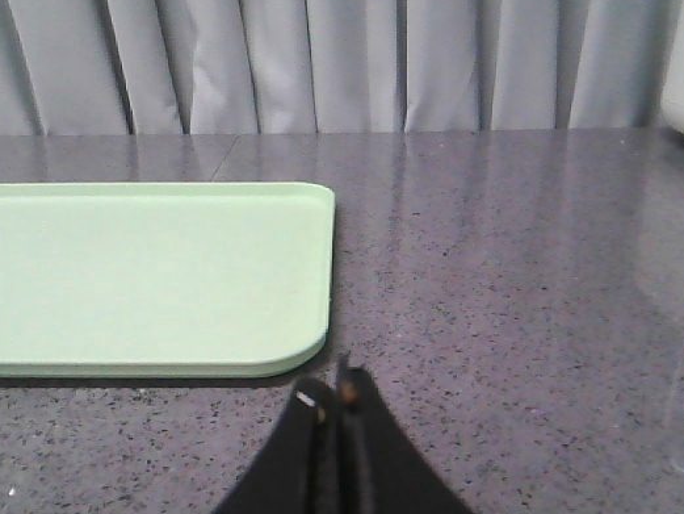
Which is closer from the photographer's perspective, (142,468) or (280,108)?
(142,468)

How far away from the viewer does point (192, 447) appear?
252mm

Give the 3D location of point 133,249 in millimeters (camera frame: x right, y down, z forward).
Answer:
(-139, -5, 426)

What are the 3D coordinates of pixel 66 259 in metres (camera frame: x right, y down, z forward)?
(-0.176, 0.002, 0.409)

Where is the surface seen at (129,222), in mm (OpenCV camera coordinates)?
(-156, -25, 470)

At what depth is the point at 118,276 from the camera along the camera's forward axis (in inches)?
15.20

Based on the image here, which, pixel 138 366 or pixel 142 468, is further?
pixel 138 366

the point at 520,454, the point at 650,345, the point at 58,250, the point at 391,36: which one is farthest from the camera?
the point at 391,36

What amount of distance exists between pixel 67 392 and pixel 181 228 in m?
0.194

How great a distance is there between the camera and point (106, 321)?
338 mm

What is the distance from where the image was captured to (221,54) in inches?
28.33

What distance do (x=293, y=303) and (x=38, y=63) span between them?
0.536 metres

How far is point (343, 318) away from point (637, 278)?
0.582 feet

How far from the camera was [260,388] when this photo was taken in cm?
28.7

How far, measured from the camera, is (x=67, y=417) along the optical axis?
0.884 ft

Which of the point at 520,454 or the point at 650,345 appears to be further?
the point at 650,345

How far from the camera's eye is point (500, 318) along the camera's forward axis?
34.2cm

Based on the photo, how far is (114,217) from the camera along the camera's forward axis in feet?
1.580

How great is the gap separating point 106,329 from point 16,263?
11.5cm

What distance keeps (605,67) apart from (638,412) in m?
0.539

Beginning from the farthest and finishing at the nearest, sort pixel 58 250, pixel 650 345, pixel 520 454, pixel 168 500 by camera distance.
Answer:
pixel 58 250 → pixel 650 345 → pixel 520 454 → pixel 168 500

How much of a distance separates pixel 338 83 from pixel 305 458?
2.197 feet

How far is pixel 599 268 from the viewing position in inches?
15.72
